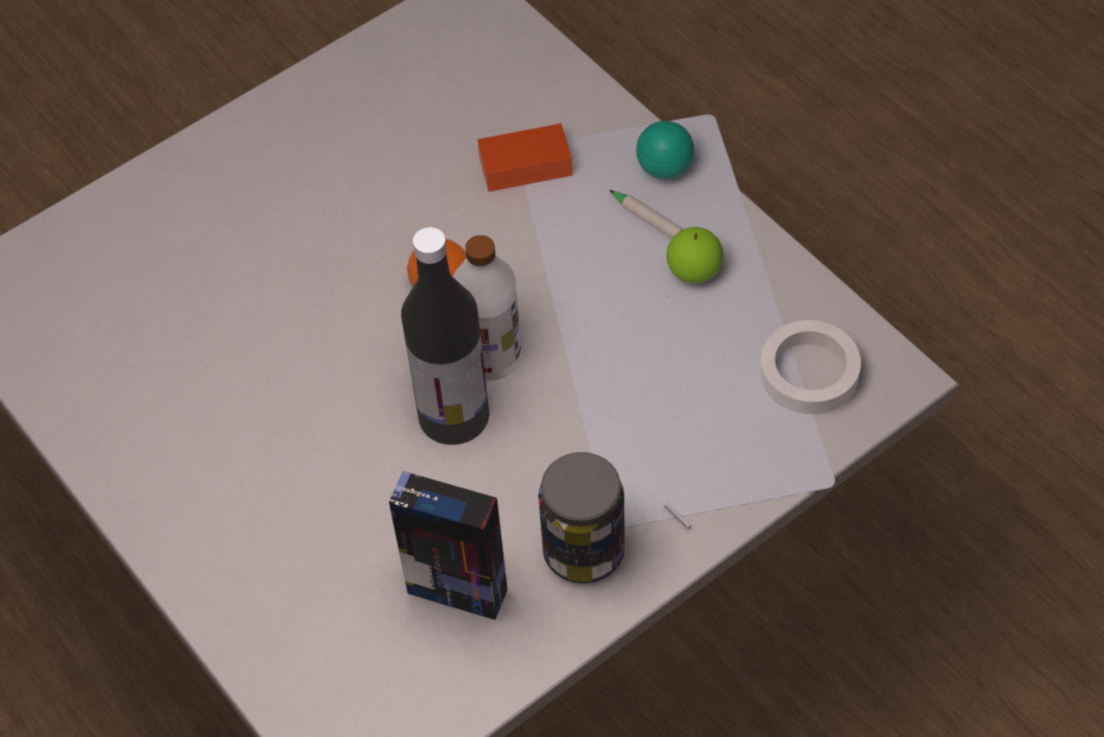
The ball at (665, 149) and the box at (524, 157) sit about 0.16 m from each other.
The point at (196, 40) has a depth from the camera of 3.24 m.
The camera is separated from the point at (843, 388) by 2.06 m.
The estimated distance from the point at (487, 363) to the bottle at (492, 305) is 0.10 m.
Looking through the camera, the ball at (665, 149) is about 2.20 m away.
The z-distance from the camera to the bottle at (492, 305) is 2.00 m.
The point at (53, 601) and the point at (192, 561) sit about 0.74 m from each other.
